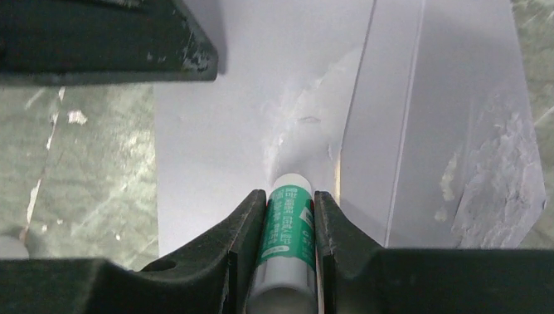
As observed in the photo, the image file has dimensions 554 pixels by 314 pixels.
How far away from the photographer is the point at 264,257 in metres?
0.106

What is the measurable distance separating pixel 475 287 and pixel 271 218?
9.7cm

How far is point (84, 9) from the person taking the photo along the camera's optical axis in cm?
10.3

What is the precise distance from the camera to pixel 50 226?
18.6cm

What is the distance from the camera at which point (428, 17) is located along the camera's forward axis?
0.141 meters

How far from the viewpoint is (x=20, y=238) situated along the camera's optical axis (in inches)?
7.45

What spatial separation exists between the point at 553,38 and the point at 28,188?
0.804 feet

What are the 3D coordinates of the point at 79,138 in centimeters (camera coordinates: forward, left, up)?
(17.1, 9.0, 0.9)

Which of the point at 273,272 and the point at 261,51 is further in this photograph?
the point at 261,51

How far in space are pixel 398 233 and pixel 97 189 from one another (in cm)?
14.5

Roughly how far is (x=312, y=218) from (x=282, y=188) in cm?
2.1

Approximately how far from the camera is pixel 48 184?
179 millimetres

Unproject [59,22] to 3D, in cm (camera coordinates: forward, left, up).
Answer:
(9.8, 5.7, 3.5)

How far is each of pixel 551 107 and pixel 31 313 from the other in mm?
184

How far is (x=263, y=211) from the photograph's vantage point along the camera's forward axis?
5.31 inches

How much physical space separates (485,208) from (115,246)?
0.179m

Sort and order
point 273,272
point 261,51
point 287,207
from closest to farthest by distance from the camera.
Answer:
1. point 273,272
2. point 287,207
3. point 261,51

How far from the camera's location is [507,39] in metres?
0.141

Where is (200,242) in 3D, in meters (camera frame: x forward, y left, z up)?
(0.092, 0.019, -0.021)

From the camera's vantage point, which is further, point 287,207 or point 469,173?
point 469,173

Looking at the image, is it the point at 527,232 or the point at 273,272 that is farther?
the point at 527,232

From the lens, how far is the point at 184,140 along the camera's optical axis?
166mm

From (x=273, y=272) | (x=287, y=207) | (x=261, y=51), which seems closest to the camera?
(x=273, y=272)
